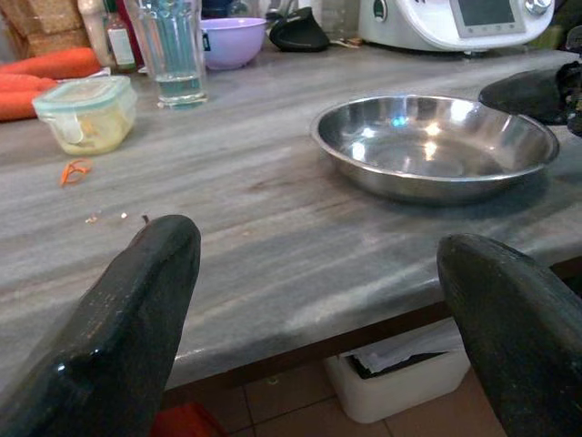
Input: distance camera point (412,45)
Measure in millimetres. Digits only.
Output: 600
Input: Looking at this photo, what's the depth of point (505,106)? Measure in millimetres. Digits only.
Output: 263
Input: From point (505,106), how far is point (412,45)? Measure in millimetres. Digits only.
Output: 393
